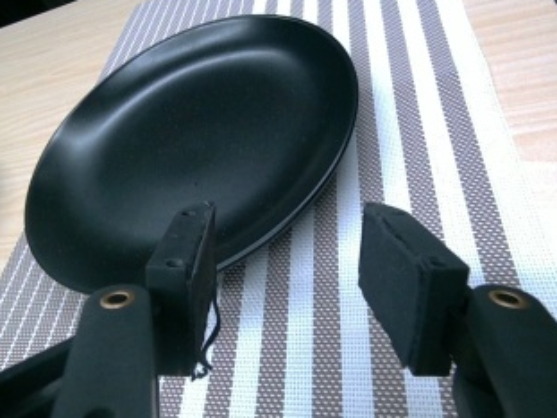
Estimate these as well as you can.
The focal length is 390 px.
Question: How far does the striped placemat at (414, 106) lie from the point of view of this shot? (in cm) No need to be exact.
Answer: 22 centimeters

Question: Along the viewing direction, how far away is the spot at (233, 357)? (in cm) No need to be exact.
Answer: 17 centimeters

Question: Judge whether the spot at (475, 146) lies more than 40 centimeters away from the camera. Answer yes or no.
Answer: no

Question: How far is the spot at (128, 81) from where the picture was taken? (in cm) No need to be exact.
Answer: 29 centimeters

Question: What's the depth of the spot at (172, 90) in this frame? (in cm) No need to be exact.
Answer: 29 centimeters

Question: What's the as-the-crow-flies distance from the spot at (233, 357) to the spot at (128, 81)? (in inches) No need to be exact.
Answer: 9 inches

